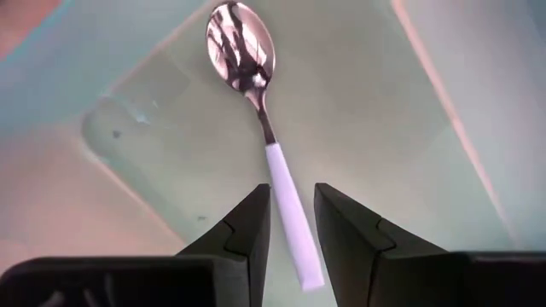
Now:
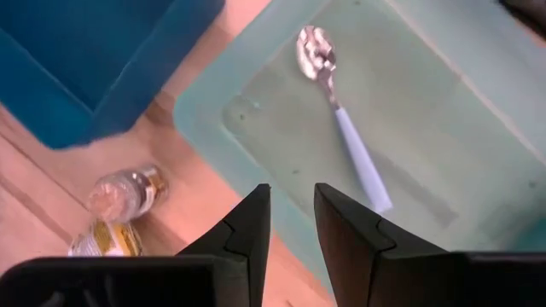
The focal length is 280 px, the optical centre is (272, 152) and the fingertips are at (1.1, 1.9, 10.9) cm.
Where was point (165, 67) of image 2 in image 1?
out of view
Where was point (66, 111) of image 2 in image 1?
out of view
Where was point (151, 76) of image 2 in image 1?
out of view
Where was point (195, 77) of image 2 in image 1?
[15, 46]
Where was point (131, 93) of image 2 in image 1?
out of view
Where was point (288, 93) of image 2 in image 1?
[195, 104]
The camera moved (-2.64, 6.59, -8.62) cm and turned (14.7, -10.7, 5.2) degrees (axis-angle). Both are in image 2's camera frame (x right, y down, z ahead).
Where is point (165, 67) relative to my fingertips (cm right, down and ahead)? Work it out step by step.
Match in image 1: out of view, so can't triangulate
Depth ≈ 22.4 cm
Right of the camera = (x - centre x) · depth / focal length = (165 - 272) · 22.4 / 280 = -8.6 cm
Down from the camera = (y - centre y) · depth / focal length = (67 - 152) · 22.4 / 280 = -6.8 cm
From the fingertips = (right, down, depth) - fingertips = (-8.6, -6.8, 22.4) - (1.1, 1.9, 10.9) = (-9.7, -8.7, 11.5) cm
Between the fingers? no
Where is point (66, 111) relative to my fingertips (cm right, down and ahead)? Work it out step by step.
Match in image 1: out of view, so can't triangulate
Depth ≈ 24.0 cm
Right of the camera ≈ -17.9 cm
Down from the camera ≈ -3.6 cm
From the fingertips = (right, down, depth) - fingertips = (-17.9, -3.6, 24.0) - (1.1, 1.9, 10.9) = (-19.0, -5.5, 13.1) cm
Between the fingers? no
